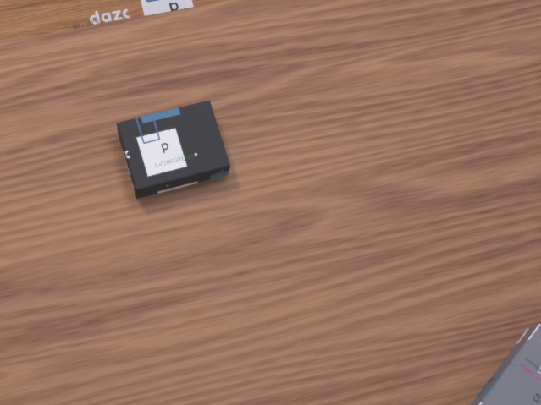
sensor-to-box seen at x=173, y=149 distance:
0.860 m
pixel x=535, y=399 distance from viewpoint:
0.829 m
d(pixel x=181, y=127, the box seen at x=173, y=149):
0.023 m
